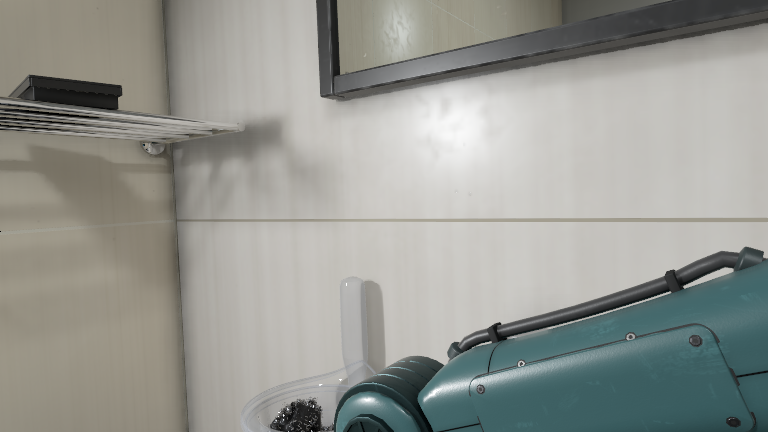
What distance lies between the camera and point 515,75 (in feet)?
1.552

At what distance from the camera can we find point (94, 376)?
71.3cm

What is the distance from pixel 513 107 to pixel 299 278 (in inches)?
13.91

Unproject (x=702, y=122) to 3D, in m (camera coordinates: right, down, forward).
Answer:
(0.251, -0.074, 0.389)

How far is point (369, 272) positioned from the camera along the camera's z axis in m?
0.589

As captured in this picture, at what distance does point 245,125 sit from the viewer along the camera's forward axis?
703mm

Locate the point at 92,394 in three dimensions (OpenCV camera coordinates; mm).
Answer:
(-419, 257, 710)

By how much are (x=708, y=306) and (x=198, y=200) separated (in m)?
0.728

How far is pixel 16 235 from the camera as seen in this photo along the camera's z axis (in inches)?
25.05

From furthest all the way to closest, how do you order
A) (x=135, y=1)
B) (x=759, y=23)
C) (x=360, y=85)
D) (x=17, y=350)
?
(x=135, y=1) > (x=17, y=350) > (x=360, y=85) > (x=759, y=23)

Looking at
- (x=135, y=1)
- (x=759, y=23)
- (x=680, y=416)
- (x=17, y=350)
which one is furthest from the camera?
(x=135, y=1)

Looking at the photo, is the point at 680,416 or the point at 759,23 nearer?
the point at 680,416

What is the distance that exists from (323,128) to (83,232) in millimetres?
385

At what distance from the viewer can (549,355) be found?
210 millimetres

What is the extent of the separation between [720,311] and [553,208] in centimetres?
29.0

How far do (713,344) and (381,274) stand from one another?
16.69 inches

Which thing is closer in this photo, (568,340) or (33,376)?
(568,340)

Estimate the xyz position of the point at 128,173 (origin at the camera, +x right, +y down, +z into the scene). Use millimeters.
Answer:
(-390, -65, 754)

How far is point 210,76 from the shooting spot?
74.3 centimetres

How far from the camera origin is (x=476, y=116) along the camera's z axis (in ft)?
1.636

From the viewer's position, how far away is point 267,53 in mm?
669

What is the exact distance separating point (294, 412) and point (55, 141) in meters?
0.492

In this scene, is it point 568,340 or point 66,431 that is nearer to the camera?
point 568,340
